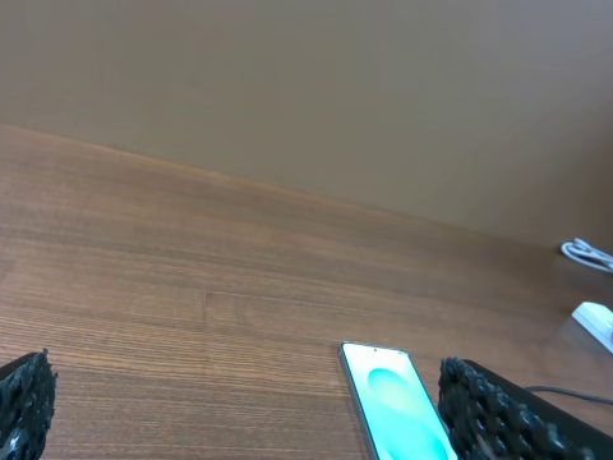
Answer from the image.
Q: Need to align with the phone: what's my horizontal and vertical correction in centimetres?
A: Right: 11.2 centimetres / down: 19.7 centimetres
Q: Determine the axial distance between the fingertips and the phone. (in centimetres)
A: 14.4 centimetres
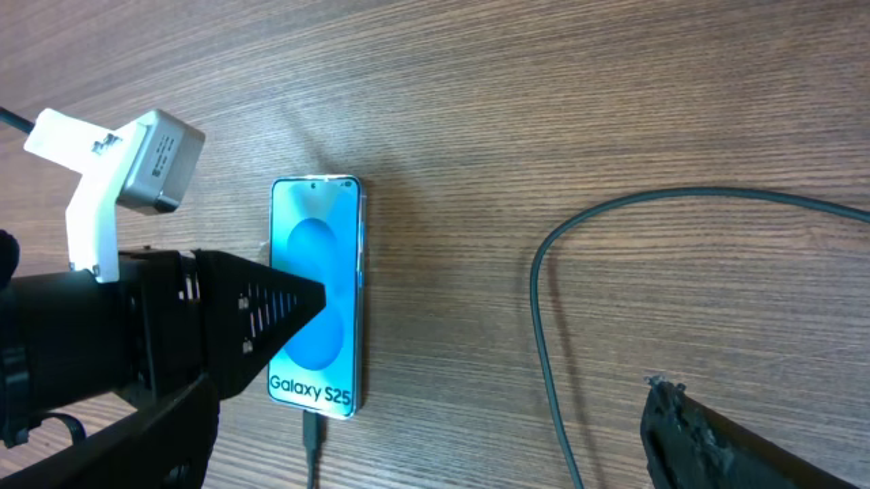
Q: Determine the axial distance between the fingertips and the phone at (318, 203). (in centimetres)
A: 18.2 centimetres
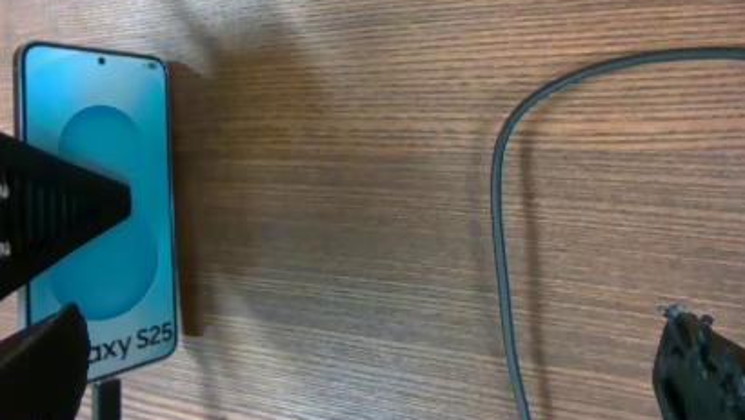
Q: Determine the axial distance between the fingertips and the phone. (in centimetres)
A: 15.2 centimetres
